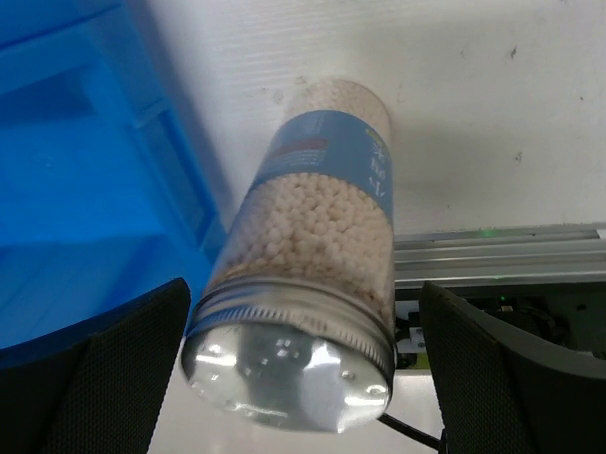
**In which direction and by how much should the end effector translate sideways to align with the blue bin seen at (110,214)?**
141mm to the left.

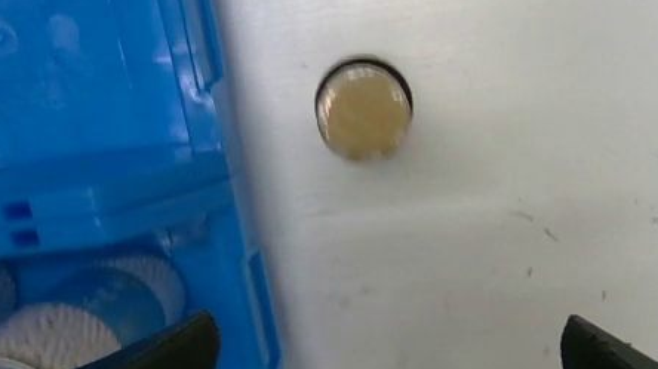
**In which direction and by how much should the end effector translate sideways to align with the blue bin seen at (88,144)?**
170mm to the left.

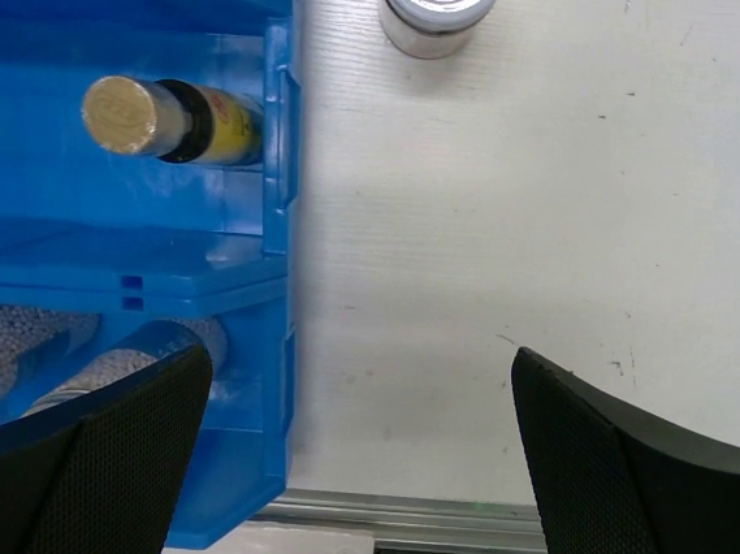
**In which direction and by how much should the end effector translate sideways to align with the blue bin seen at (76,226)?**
200mm to the left.

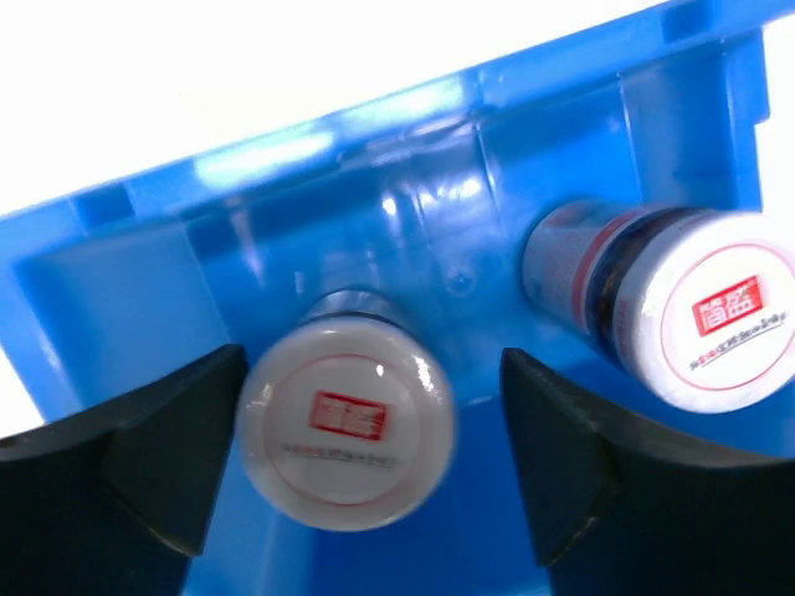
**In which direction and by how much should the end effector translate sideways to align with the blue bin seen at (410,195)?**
15mm to the right.

